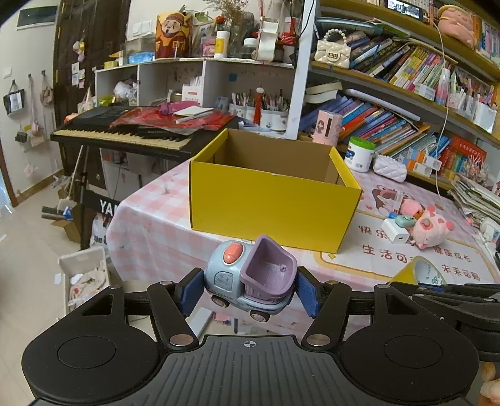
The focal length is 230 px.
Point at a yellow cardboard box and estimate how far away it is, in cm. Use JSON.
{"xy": [252, 185], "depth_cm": 31.3}
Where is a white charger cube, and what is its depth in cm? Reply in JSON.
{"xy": [398, 234], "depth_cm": 39.1}
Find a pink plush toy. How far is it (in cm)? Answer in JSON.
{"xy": [431, 229], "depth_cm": 36.4}
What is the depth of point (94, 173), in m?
1.702
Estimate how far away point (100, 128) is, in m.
0.807
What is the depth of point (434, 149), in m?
0.713
